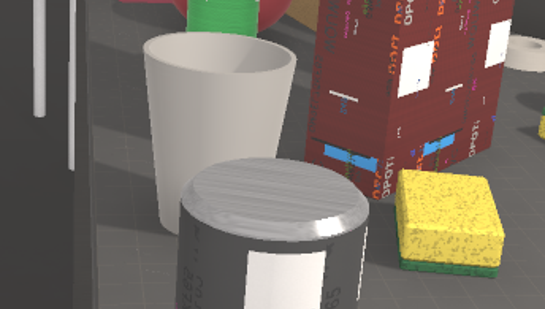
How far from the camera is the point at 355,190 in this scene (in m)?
0.380

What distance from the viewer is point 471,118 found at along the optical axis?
0.762m

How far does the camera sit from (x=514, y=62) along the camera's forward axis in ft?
3.368

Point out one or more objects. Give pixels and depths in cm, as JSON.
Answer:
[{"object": "box", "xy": [414, 13], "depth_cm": 65.6}]

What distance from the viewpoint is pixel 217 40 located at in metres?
0.643
